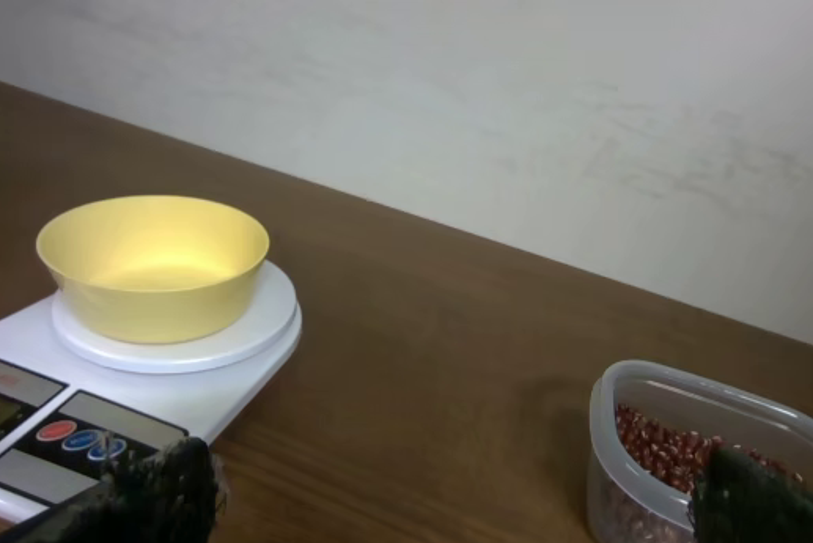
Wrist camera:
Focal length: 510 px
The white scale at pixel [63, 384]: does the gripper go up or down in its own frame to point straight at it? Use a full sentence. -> For pointing at the white scale at pixel [63, 384], the required vertical shift in the gripper frame is down.
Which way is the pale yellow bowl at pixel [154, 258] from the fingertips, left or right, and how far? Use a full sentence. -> I need to move sideways to line up with the pale yellow bowl at pixel [154, 258], and the move is 0.215 meters to the left.
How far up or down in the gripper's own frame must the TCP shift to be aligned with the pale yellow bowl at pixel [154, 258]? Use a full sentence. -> The up/down move of the end effector in its own frame that lines it up with the pale yellow bowl at pixel [154, 258] is 0.060 meters down.
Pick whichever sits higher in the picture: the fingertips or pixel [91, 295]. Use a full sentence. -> Pixel [91, 295] is higher in the picture.
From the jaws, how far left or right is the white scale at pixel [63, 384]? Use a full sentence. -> The horizontal offset in the image from the tool tip to the white scale at pixel [63, 384] is 0.216 meters to the left.
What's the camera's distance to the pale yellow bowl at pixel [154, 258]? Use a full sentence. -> Judging by eye, the pale yellow bowl at pixel [154, 258] is 0.351 meters from the camera.
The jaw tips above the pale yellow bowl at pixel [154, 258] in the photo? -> No.
